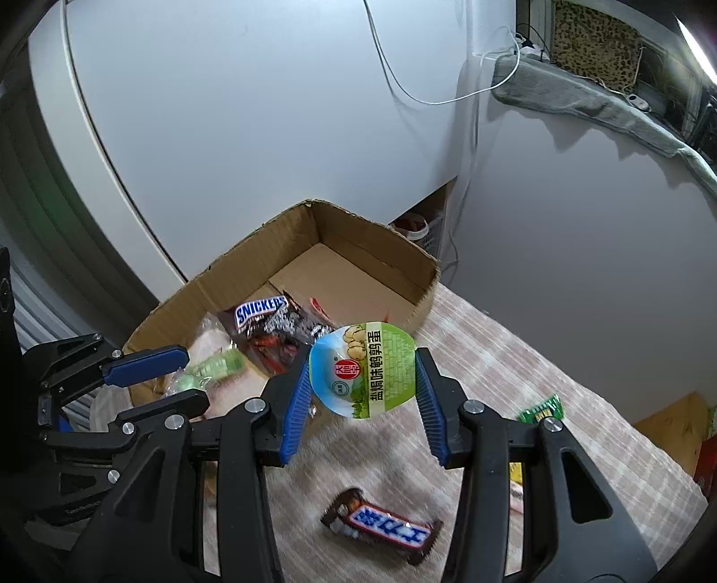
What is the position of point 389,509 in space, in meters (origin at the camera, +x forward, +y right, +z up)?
(0.150, 0.021, -0.162)

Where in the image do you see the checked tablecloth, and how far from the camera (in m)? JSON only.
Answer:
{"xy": [516, 372], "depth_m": 0.203}

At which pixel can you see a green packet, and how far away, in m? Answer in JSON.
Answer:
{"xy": [540, 407], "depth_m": 0.176}

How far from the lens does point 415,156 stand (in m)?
0.47

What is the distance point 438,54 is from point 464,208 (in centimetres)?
41.8

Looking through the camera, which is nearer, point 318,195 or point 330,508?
point 330,508

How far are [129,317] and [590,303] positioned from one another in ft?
3.16

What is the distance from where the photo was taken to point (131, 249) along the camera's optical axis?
0.670 feet

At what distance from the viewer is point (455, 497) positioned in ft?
0.49

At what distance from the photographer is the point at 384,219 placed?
0.52m

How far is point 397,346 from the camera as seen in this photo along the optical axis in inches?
4.21

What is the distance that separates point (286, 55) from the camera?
0.694 feet

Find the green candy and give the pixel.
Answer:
[186, 382]

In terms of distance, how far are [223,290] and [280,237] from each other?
0.08 meters

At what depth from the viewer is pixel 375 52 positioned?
0.902ft

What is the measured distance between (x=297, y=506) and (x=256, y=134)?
349mm

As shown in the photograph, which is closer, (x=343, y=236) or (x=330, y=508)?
(x=330, y=508)

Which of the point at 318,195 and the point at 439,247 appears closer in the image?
the point at 318,195

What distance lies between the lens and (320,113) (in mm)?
290

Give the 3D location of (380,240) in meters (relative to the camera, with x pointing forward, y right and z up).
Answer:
(0.246, 0.018, 0.039)
